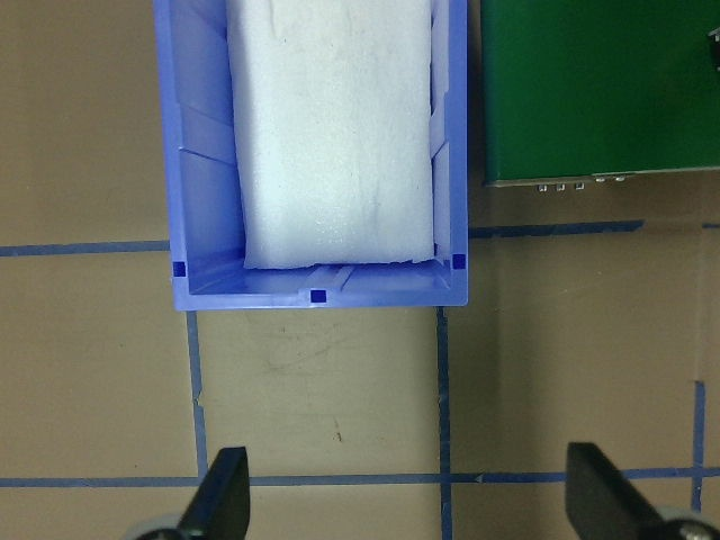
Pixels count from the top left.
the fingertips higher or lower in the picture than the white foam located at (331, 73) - Lower.
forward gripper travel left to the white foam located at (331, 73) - 30.0 cm.
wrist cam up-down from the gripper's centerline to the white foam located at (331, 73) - 19.1 cm up.
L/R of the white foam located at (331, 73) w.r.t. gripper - Left.
